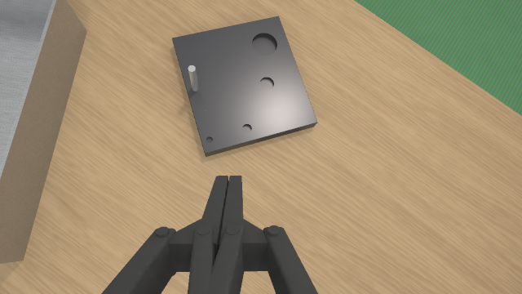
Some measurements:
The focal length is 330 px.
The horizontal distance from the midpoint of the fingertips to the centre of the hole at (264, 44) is 224 mm.
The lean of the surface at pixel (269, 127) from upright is 90°.
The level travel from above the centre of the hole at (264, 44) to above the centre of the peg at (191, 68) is 110 mm.
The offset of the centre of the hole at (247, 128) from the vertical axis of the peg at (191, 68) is 82 mm.
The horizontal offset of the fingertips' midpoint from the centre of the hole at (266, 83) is 170 mm.
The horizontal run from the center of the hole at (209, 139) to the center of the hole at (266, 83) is 104 mm.
